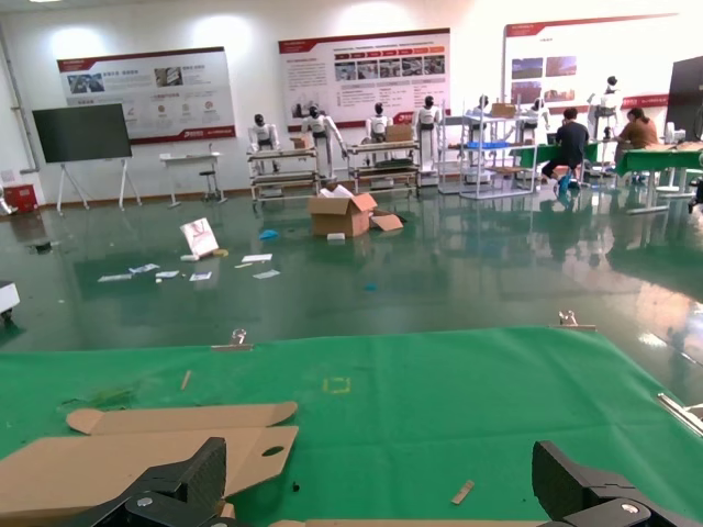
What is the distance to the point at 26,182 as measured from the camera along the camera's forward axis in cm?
653.8

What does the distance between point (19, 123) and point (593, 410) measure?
27.331 feet

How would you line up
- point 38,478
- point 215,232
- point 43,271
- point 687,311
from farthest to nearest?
point 215,232
point 43,271
point 687,311
point 38,478

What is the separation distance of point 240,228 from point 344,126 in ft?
9.647

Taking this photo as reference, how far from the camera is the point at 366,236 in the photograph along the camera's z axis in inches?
188.16

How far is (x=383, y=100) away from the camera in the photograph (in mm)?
6901

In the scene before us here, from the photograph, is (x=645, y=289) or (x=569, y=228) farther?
(x=569, y=228)

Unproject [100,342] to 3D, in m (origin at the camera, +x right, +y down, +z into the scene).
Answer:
(-1.581, 0.473, 2.663)

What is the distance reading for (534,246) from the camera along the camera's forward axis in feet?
13.641

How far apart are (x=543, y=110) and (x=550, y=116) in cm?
35.6

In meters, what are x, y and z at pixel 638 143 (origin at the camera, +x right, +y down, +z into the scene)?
(3.477, -1.503, 5.198)

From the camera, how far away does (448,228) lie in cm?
492.2

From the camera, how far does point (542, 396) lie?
1.869 ft

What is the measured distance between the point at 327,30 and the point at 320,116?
1283 millimetres

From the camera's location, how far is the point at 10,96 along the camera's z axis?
6370 mm

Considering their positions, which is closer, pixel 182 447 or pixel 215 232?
pixel 182 447

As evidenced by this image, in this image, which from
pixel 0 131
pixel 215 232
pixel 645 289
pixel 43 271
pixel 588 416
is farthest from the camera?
pixel 0 131

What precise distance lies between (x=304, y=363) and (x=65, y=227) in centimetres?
649.0

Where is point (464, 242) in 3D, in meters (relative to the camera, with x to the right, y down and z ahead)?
(1.117, -0.245, 4.369)

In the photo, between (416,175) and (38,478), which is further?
(416,175)

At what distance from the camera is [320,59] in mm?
6706

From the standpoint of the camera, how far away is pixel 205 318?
2917 millimetres

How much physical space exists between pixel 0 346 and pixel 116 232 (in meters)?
3.088
